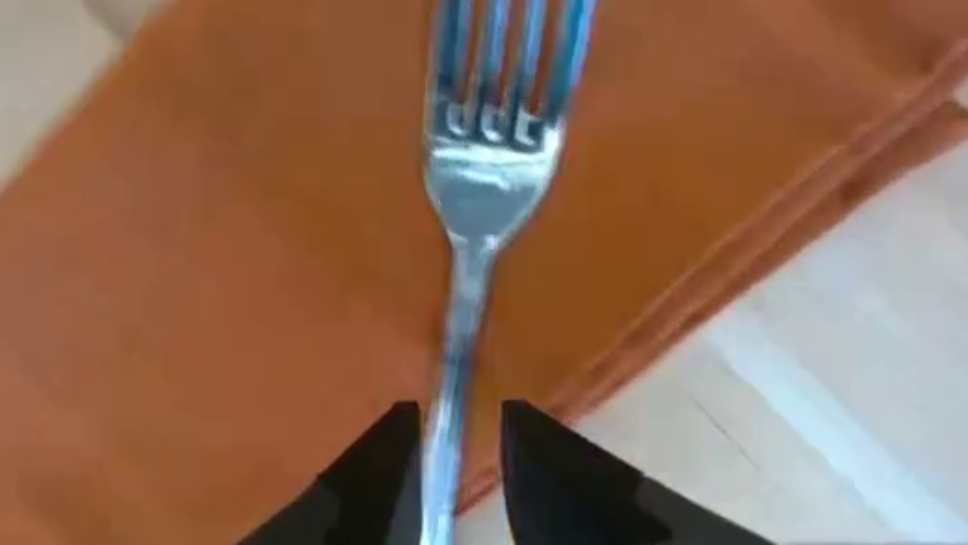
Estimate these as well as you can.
Compared with the silver fork seen at (487, 125), is the napkin seen at (186, 315) down or up in the picture?
down

Is the tool center point of the end effector to the right of the napkin seen at (186, 315)? True or false?
true

quick one: does the napkin seen at (186, 315) move right or left to get to the silver fork seen at (487, 125)?
right

Will moving the gripper forward by 2 centimetres undershoot the napkin seen at (186, 315) at the fingertips? True or false?
true

